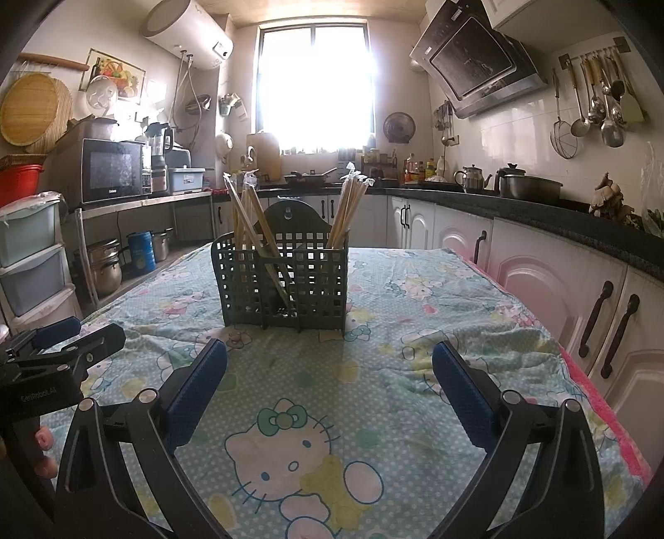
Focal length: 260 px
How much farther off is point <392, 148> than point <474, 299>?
About 164.0 centimetres.
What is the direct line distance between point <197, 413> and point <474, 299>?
About 42.5 centimetres.
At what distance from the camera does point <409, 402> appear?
About 19.6 centimetres.
